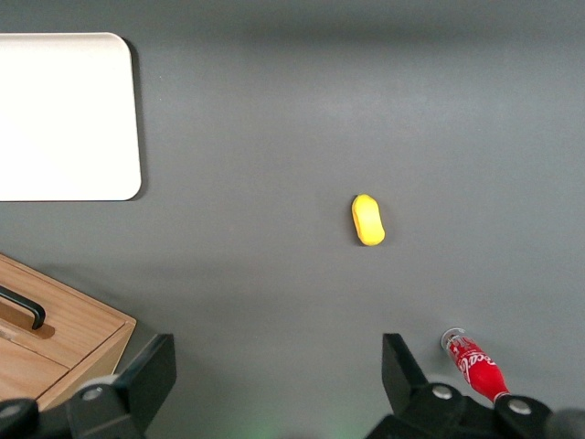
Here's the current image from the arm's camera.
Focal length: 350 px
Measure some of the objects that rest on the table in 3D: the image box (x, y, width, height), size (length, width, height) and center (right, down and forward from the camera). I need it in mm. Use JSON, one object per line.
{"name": "yellow object", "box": [352, 194, 33, 52], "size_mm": [79, 41, 53], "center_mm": [121, -1, 581]}

